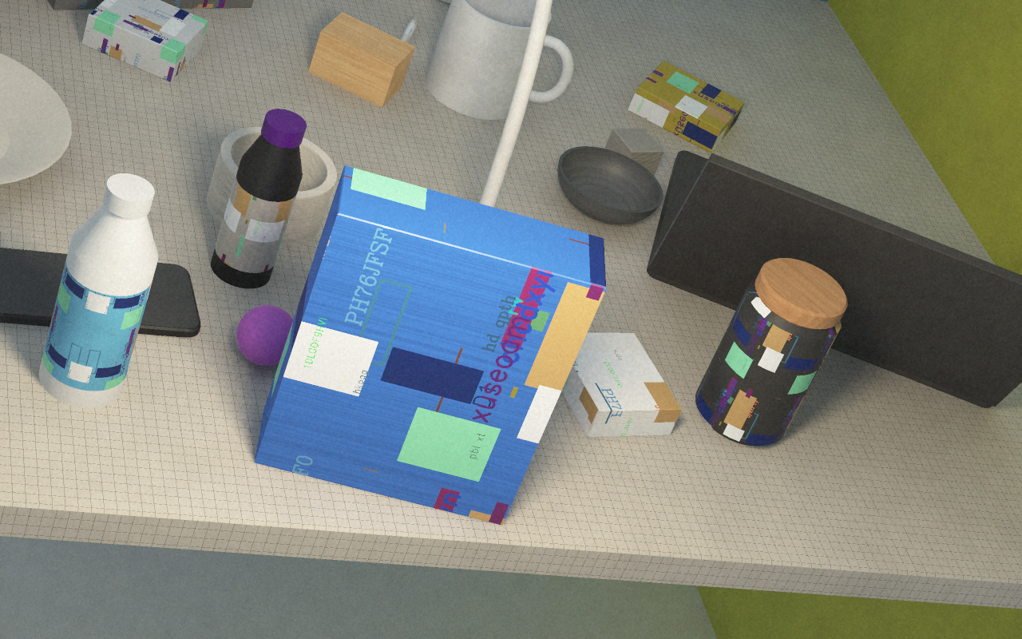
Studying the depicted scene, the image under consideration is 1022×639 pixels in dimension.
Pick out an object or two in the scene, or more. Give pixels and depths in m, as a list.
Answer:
- jar [771,351]: 1.486 m

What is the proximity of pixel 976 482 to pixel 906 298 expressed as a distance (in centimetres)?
15.8

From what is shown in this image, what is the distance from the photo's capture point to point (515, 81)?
1789mm

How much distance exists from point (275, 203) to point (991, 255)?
0.76 metres

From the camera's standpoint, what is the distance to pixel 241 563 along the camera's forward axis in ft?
7.11

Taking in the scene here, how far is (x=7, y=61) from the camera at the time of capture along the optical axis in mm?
1586

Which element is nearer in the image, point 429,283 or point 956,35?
point 429,283

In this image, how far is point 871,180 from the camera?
194.7cm

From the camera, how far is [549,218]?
170.7 cm

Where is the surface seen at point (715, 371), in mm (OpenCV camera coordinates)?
(154, 39, 1530)

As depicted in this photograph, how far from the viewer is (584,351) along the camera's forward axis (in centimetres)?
152.4

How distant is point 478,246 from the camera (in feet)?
4.11

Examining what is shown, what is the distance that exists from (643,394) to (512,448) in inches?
7.65

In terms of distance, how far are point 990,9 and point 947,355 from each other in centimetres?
46.2

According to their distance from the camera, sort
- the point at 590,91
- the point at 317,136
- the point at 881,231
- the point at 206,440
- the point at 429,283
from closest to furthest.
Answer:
the point at 429,283 < the point at 206,440 < the point at 881,231 < the point at 317,136 < the point at 590,91

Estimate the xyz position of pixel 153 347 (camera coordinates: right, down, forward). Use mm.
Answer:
(-248, 20, 1409)

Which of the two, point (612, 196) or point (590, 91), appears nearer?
point (612, 196)

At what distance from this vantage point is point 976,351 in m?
1.62
